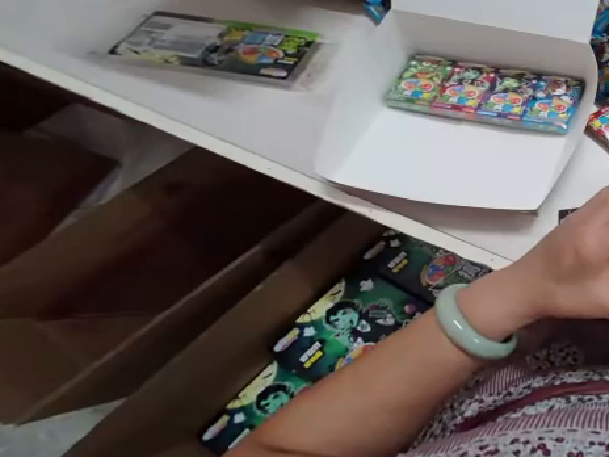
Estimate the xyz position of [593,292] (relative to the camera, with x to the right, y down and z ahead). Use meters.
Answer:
(0.142, 0.060, 0.225)

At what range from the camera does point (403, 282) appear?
2.550ft

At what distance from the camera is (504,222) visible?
0.359 metres

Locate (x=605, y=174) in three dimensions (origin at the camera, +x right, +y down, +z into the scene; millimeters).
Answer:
(233, -49, 333)

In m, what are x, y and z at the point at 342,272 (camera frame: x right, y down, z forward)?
(0.047, 0.100, 0.833)

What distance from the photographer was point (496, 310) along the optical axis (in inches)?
10.73

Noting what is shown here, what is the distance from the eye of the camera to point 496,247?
1.189ft

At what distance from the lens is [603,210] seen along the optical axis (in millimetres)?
218

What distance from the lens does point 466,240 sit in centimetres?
37.6

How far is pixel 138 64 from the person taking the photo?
586 millimetres

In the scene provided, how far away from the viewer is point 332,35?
52.0cm

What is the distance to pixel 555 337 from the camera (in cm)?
40.8
